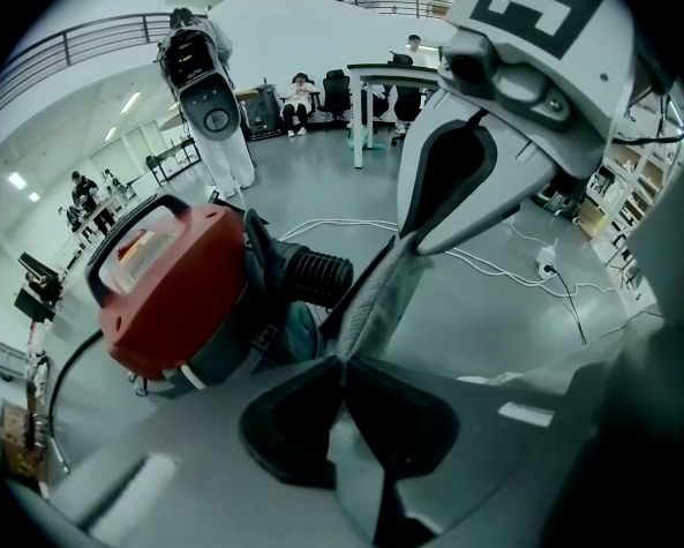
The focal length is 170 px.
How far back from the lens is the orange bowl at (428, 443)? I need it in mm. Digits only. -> Orange bowl not found
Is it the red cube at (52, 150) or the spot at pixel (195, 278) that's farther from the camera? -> No red cube in this image
